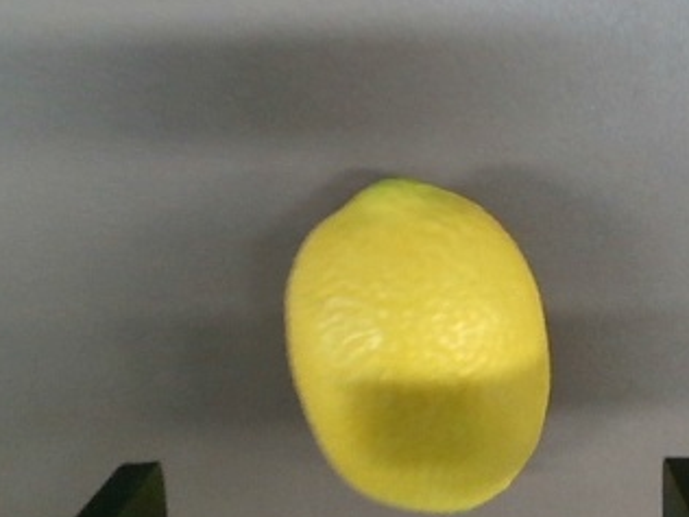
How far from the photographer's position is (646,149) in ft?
0.740

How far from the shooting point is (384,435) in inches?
8.25

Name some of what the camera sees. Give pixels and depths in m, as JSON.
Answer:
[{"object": "lemon", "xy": [417, 345], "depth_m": 0.203}]

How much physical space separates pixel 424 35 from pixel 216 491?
152 mm

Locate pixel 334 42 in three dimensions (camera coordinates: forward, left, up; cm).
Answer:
(23.1, 0.3, 6.0)

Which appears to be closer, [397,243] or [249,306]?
[397,243]

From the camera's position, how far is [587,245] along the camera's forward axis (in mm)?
236

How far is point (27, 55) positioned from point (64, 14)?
0.016m

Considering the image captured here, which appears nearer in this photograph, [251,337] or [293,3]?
[293,3]

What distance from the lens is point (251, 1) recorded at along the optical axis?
0.758 ft

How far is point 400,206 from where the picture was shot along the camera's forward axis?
0.216 metres

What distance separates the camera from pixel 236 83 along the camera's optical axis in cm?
23.9

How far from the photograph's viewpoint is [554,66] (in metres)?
0.223

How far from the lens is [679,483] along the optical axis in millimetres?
135

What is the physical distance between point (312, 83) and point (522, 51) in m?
0.059

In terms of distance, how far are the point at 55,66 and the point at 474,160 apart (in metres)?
0.120

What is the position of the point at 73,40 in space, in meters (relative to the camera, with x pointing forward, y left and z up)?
(0.242, 0.075, 0.061)

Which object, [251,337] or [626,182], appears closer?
[626,182]
